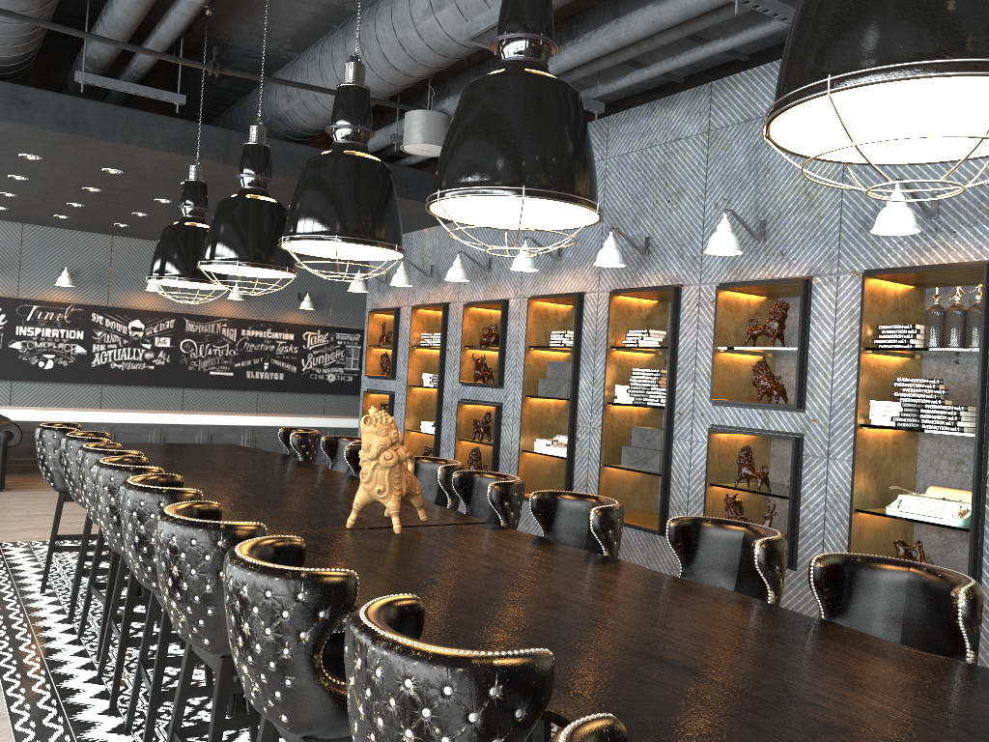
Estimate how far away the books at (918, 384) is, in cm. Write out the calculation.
Opposite edges: (893, 382), (939, 384)
Actual size ≈ 26.0 cm
Size in pixels = √((939 − 893)² + (384 − 382)²) = 46 px
Focal length ≈ 860 px
Distance = focal length × actual size ÷ size in pixels = 860 × 26.0 ÷ 46 = 486.1 cm
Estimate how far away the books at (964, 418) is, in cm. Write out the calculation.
Opposite edges: (921, 419), (976, 415)
Actual size ≈ 30.3 cm
Size in pixels = √((976 − 921)² + (419 − 415)²) = 55 px
Distance = focal length × actual size ÷ size in pixels = 860 × 30.3 ÷ 55 = 473.8 cm
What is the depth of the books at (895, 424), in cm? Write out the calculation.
Opposite edges: (870, 422), (921, 425)
Actual size ≈ 29.3 cm
Size in pixels = √((921 − 870)² + (425 − 422)²) = 51 px
Distance = focal length × actual size ÷ size in pixels = 860 × 29.3 ÷ 51 = 494.1 cm
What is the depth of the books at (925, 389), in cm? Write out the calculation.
Opposite edges: (894, 387), (946, 389)
Actual size ≈ 29.9 cm
Size in pixels = √((946 − 894)² + (389 − 387)²) = 52 px
Distance = focal length × actual size ÷ size in pixels = 860 × 29.9 ÷ 52 = 494.5 cm
